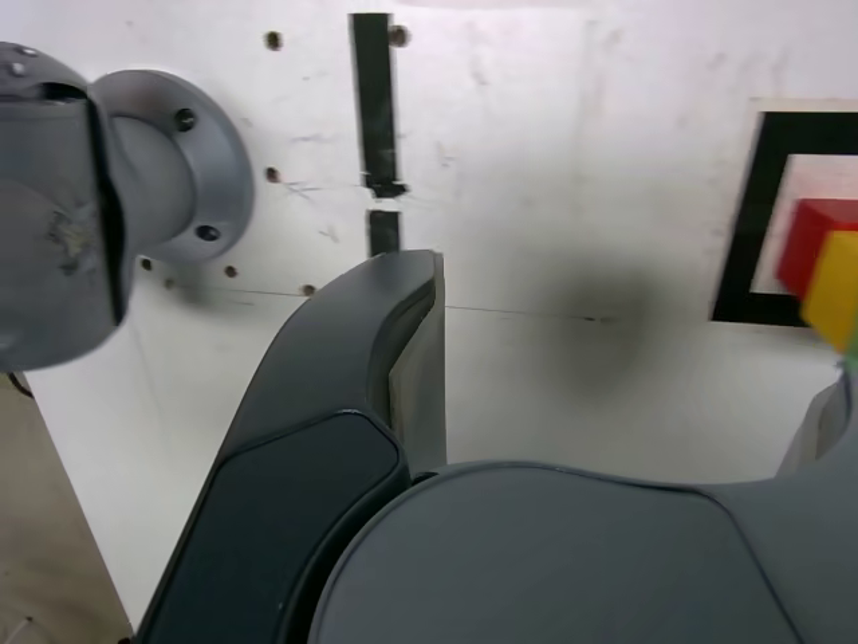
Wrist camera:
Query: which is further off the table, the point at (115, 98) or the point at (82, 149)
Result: the point at (82, 149)
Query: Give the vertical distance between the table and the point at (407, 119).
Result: about 0.0 cm
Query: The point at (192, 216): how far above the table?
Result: about 2.4 cm
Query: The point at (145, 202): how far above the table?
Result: about 6.0 cm
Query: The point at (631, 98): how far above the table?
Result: about 0.0 cm
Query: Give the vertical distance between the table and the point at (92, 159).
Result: about 8.8 cm
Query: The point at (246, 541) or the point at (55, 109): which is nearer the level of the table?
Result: the point at (55, 109)
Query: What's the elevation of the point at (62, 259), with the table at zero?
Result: about 11.2 cm
